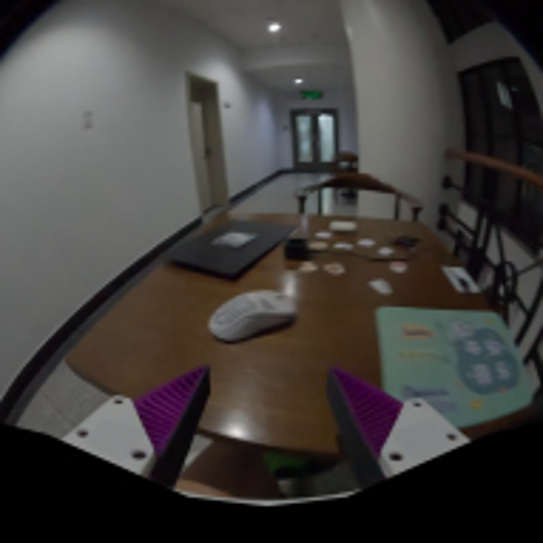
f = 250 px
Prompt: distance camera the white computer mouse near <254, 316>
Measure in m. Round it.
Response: 0.33 metres

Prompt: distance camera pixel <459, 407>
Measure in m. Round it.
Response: 0.18 metres

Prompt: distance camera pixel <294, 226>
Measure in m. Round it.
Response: 0.70 metres

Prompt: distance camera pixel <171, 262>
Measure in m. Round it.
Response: 0.55 metres

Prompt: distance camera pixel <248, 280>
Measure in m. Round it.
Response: 0.46 metres

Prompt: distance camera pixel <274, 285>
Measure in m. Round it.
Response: 0.44 metres

